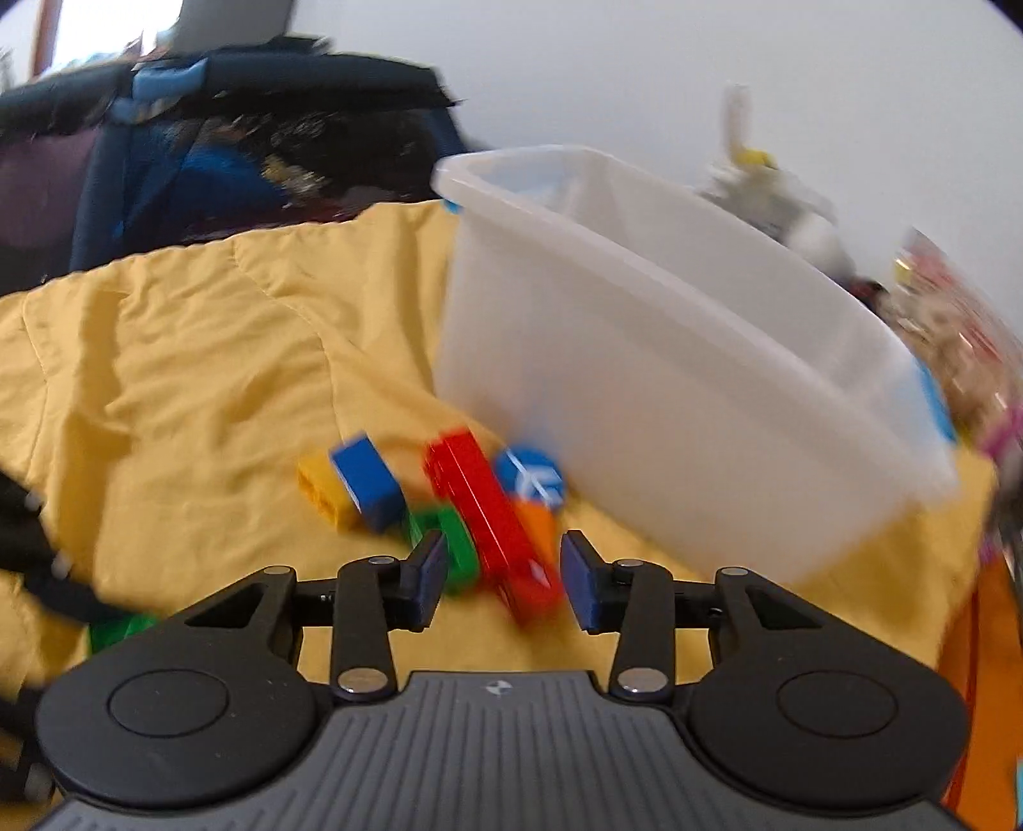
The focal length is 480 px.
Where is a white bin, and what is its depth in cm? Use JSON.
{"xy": [671, 383], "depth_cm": 17.8}
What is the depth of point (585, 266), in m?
0.16
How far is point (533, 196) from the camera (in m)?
0.25
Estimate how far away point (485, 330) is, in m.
0.22
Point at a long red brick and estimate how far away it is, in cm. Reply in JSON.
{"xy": [492, 524], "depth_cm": 19.0}
